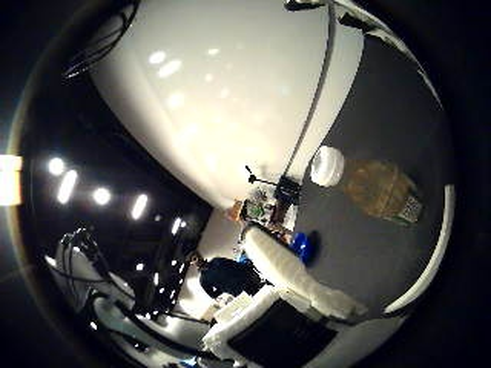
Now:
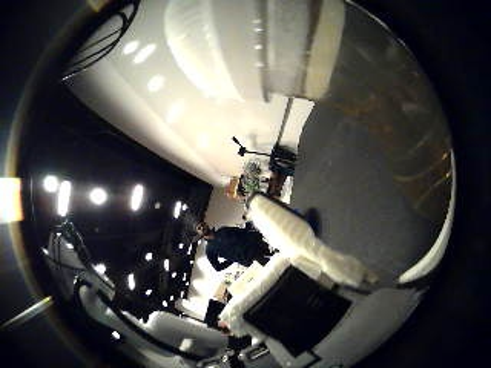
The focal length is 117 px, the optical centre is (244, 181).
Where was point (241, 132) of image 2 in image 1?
[252, 159]
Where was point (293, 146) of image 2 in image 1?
[299, 177]
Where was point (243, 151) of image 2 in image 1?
[252, 178]
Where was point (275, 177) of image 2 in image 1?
[279, 204]
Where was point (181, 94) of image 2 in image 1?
[205, 120]
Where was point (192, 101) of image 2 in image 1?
[214, 129]
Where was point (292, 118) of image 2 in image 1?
[299, 154]
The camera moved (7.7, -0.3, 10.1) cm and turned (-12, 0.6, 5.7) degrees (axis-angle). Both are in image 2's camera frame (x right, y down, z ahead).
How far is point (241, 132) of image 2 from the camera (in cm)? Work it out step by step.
In image 1: (252, 159)
Lens distortion: small
Without the rotation = (252, 159) rotated by (12, -0.6, -5.7) degrees = (248, 132)
Disparity in x = 248 - 241 = 7 px, too small to triangulate
Estimated depth ≈ 110.3 cm
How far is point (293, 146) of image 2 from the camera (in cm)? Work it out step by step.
In image 1: (299, 177)
Lens distortion: small
Without the rotation = (299, 177) rotated by (12, -0.6, -5.7) degrees = (297, 146)
Disparity in x = 297 - 293 = 4 px, too small to triangulate
Estimated depth ≈ 107.2 cm
